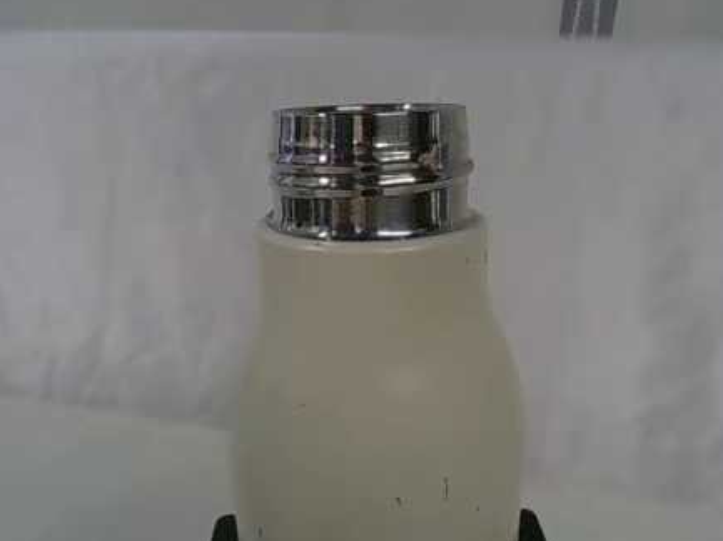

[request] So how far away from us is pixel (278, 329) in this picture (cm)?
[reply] 12.4
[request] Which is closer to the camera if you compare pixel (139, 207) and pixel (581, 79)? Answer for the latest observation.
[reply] pixel (581, 79)
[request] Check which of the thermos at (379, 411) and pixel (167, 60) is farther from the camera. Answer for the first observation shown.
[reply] pixel (167, 60)
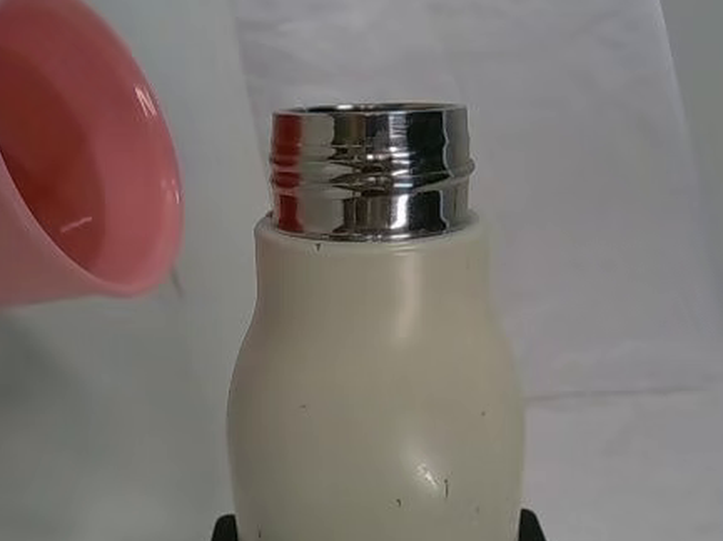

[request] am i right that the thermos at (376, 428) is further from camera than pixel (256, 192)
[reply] No
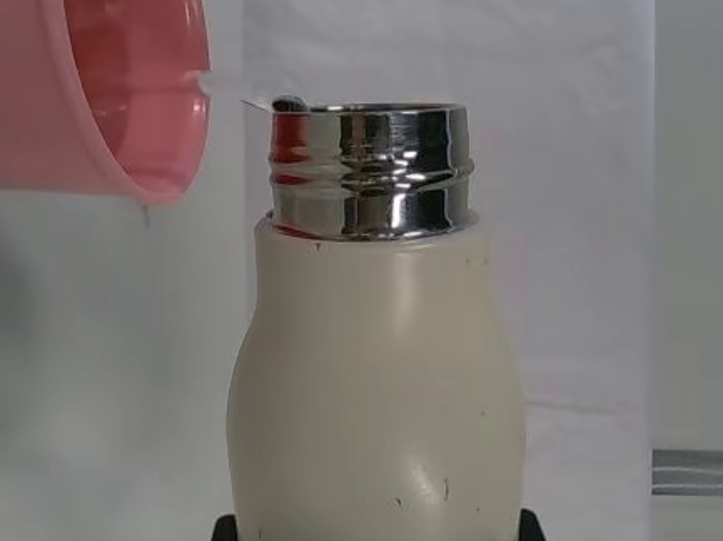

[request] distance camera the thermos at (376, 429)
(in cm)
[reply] 11.9
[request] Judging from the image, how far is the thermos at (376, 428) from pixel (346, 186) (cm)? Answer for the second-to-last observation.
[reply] 4.4
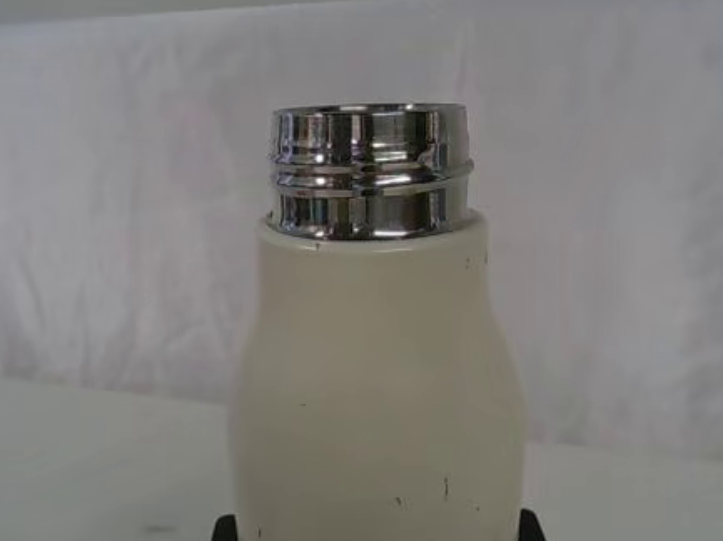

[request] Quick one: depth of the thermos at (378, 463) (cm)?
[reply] 11.9
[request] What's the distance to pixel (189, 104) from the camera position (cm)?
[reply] 55.2
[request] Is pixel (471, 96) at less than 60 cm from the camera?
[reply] Yes
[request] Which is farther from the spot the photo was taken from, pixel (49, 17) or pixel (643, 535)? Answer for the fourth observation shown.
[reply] pixel (49, 17)
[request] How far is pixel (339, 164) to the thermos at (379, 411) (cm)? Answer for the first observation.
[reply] 4.4
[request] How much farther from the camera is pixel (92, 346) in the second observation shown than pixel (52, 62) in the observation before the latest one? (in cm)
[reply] 13.2
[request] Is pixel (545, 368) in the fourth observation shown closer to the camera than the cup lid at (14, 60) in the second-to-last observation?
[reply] No
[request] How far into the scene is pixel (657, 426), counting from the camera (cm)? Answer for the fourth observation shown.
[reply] 49.5
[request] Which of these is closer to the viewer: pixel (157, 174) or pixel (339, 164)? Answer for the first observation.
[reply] pixel (339, 164)
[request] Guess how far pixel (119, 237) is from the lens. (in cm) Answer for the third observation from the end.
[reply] 16.4
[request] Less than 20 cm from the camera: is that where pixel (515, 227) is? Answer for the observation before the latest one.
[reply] No
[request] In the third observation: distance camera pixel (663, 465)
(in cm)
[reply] 69.4
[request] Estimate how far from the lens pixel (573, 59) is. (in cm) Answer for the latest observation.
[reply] 46.0
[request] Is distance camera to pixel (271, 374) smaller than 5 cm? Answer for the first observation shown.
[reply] No
